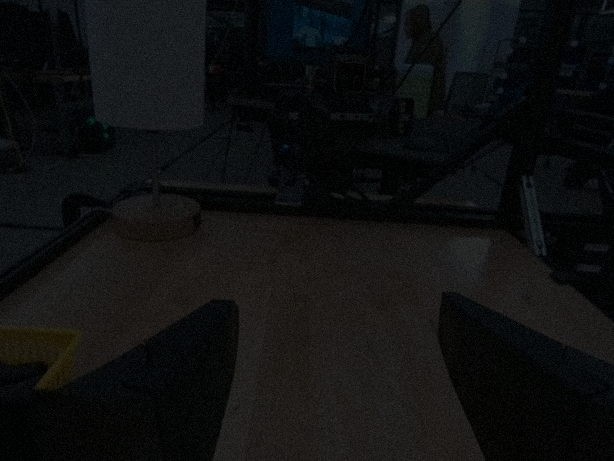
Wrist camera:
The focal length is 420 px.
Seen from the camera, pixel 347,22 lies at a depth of 1.2 meters.
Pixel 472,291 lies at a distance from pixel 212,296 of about 0.3 meters.
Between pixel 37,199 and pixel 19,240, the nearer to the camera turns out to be pixel 19,240.
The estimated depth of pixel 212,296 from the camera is 0.5 meters.
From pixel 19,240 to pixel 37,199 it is 0.7 meters.
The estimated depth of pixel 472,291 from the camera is 0.6 meters.
